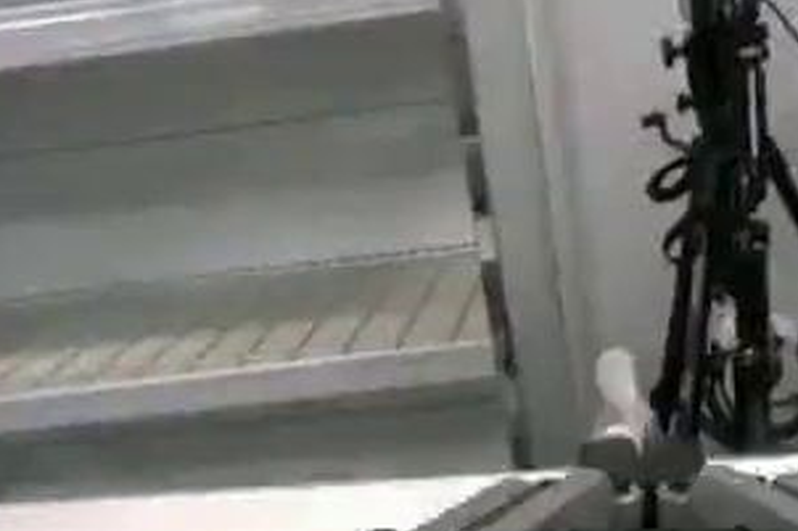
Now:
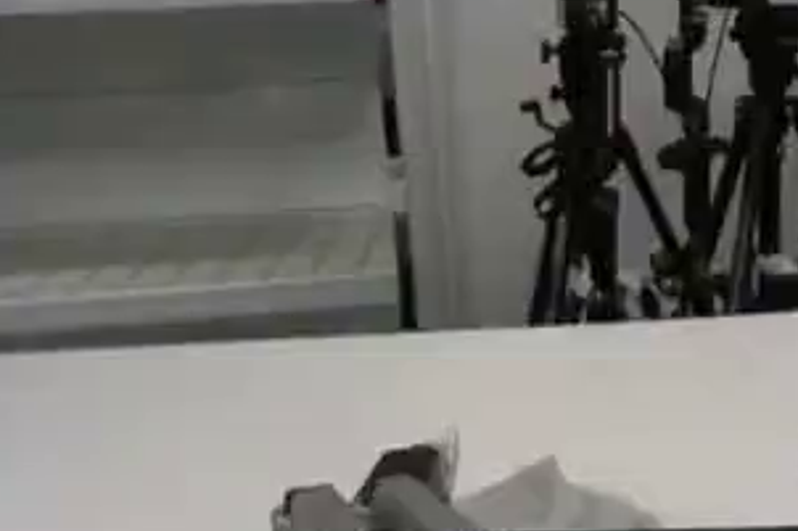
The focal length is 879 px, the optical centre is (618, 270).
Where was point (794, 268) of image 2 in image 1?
out of view
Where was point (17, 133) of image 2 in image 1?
[102, 186]
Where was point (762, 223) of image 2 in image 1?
out of view
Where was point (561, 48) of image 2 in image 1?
[688, 48]
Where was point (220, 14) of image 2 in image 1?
[301, 39]
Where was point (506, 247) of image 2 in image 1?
[634, 277]
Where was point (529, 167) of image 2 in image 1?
[656, 192]
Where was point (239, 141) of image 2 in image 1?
[330, 179]
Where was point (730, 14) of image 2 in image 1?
out of view
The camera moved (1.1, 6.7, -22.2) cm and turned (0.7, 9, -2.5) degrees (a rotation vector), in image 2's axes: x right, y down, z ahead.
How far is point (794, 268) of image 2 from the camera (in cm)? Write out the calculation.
Same point in image 1: out of view, so can't triangulate
Estimated depth ≈ 134.7 cm
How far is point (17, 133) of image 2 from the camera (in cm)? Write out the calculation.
Same point in image 1: (102, 186)
Lens distortion: too large to triangulate
Estimated depth ≈ 132.7 cm
